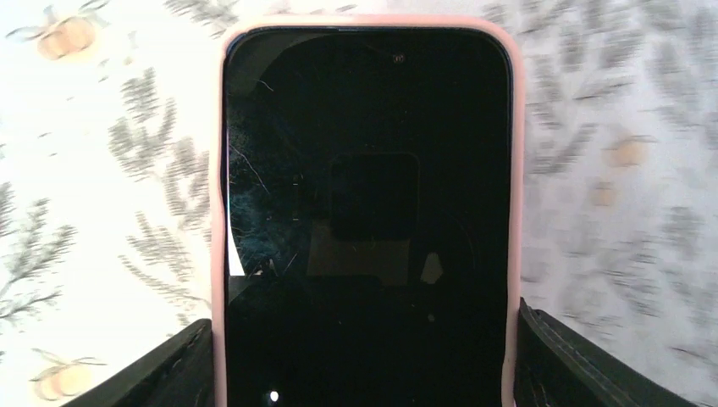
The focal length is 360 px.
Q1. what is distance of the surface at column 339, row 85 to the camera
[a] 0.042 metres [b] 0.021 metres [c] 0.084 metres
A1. [c]

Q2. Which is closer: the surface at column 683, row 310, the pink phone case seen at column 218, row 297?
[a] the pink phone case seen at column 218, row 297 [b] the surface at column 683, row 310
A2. [a]

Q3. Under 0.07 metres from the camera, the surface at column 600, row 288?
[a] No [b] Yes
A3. [a]

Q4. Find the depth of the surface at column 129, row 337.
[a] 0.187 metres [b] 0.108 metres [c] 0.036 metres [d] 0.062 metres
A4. [b]

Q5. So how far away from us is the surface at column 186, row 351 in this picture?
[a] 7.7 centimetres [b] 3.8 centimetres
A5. [a]

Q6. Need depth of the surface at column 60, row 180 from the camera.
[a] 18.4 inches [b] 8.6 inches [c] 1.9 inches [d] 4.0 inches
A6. [d]

